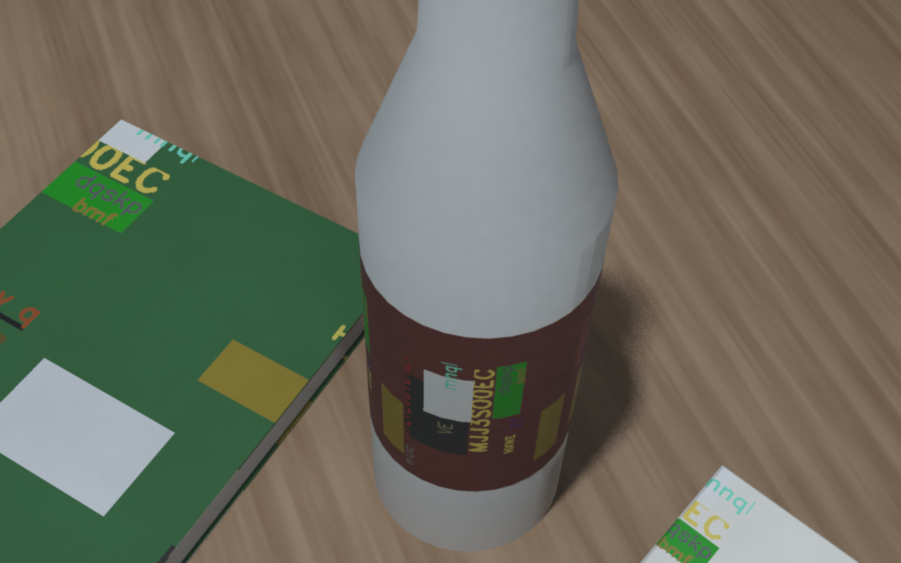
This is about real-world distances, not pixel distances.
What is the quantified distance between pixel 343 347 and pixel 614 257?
0.353 feet

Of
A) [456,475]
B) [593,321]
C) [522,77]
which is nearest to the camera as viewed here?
[522,77]

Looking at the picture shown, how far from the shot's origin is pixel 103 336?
38.1 centimetres

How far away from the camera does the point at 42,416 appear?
1.187 ft

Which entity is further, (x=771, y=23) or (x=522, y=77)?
(x=771, y=23)

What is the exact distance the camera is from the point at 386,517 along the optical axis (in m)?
0.359

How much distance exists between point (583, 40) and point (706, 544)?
0.272 m

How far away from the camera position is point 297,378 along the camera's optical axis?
1.222 feet

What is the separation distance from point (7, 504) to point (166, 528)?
0.049 metres

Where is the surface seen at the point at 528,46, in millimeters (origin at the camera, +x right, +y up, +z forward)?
(14, 44, 213)

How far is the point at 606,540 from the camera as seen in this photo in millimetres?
356

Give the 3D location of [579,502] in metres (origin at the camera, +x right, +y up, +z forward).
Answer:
(0.041, -0.070, 0.364)

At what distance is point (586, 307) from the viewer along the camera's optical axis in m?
0.274

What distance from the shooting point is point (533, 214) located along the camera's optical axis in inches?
9.34

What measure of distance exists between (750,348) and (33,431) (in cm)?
24.0

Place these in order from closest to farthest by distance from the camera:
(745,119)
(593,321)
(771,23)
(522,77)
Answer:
1. (522,77)
2. (593,321)
3. (745,119)
4. (771,23)

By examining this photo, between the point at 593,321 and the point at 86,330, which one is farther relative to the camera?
the point at 593,321

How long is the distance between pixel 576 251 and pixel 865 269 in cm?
21.7

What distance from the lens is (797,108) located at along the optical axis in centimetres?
47.6

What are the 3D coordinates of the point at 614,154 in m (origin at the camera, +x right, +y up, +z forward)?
(0.065, 0.051, 0.457)

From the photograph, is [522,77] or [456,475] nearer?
[522,77]

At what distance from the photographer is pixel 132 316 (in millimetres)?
386

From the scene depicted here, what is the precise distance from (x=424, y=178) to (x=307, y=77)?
259mm
